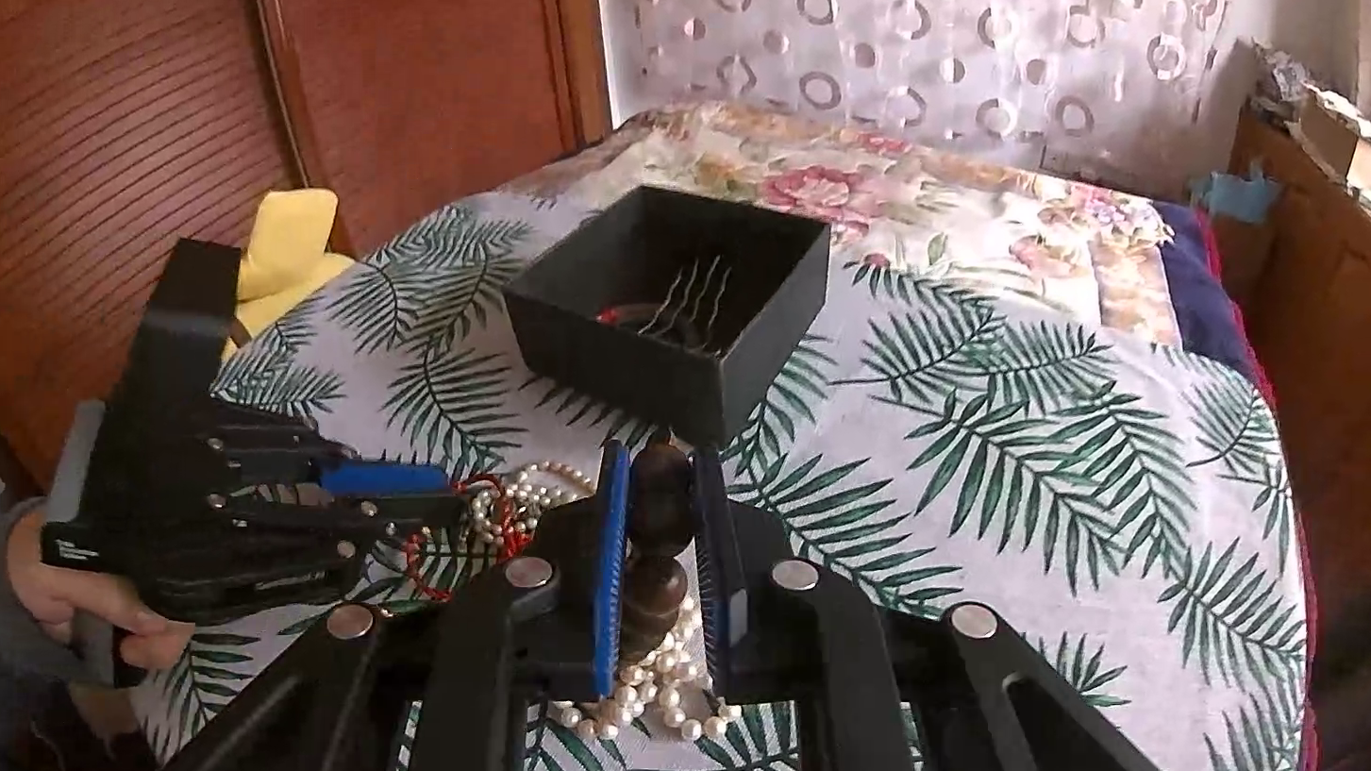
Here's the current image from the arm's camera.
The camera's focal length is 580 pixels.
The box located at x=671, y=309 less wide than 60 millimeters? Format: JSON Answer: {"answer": false}
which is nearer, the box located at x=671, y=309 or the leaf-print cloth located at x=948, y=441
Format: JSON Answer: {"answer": "leaf-print cloth"}
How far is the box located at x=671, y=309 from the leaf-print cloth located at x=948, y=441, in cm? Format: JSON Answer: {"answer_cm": 16.7}
